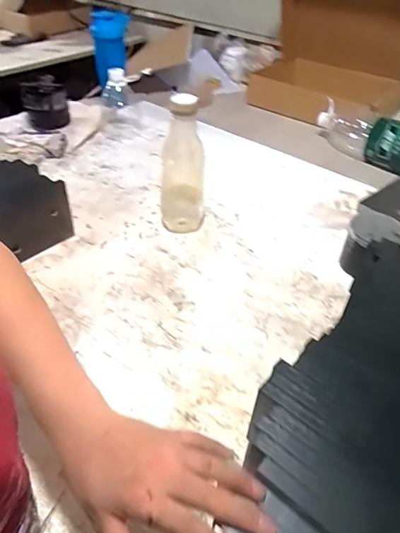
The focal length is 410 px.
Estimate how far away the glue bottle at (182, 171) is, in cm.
67.4
